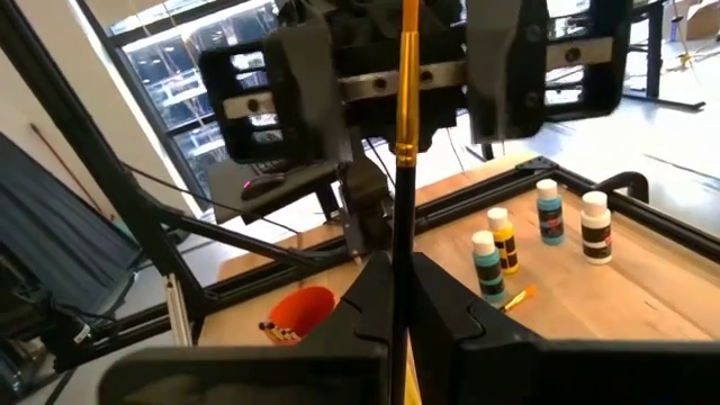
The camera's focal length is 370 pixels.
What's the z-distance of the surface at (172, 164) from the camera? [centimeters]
347.5
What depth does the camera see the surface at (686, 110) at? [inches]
97.8
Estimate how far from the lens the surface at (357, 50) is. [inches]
6.4
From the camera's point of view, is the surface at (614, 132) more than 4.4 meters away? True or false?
False.
